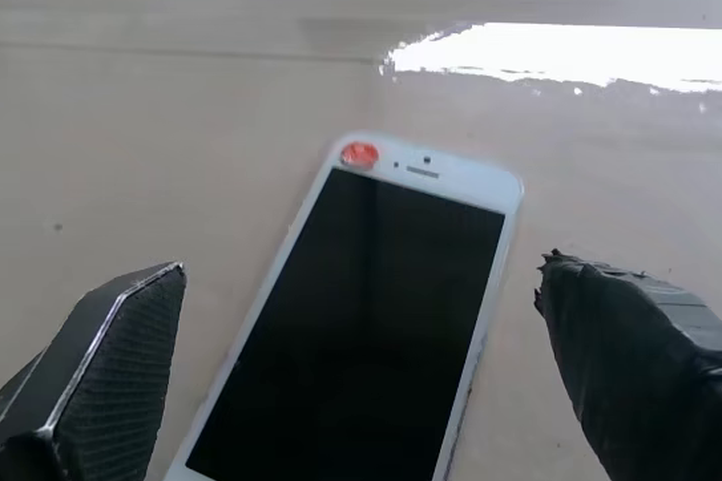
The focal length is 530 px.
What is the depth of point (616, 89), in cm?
17.4
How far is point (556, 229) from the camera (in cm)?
14.7
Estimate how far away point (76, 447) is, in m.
0.06
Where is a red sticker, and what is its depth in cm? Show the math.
Position in the image: (361, 154)
Edge pixels: (341, 155), (378, 155)
Size in the image = 378 - 341 = 37 px
True size ≈ 1.2 cm
Depth = focal length * true size / size in the image = 530 * 1.2 / 37 = 17.2 cm
